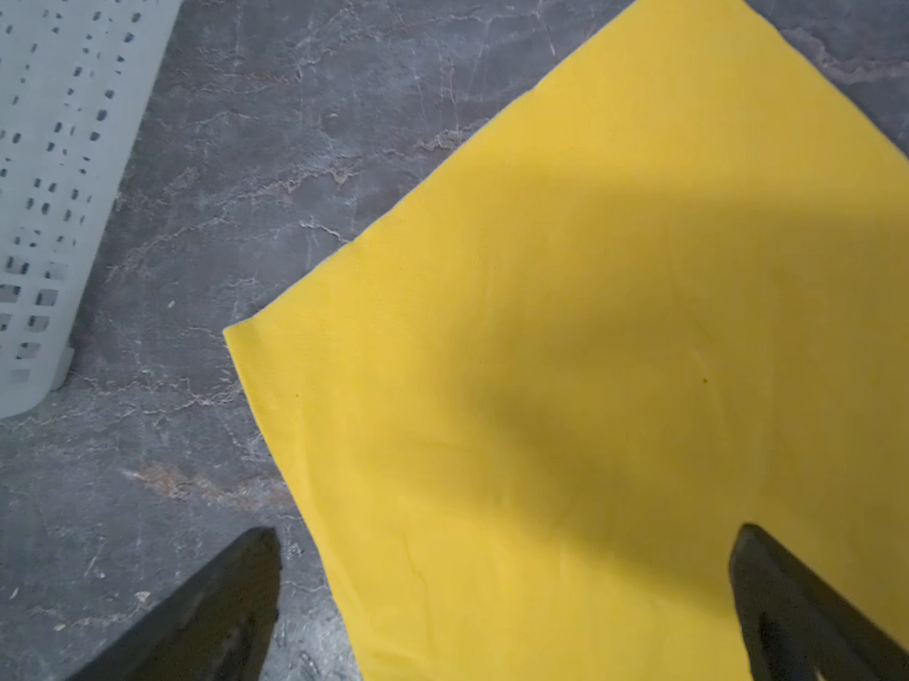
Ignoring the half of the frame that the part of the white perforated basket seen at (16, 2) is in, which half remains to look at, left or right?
right

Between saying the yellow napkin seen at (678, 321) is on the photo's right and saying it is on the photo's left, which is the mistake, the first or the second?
the second

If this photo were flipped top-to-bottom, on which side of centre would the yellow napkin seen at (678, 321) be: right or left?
right

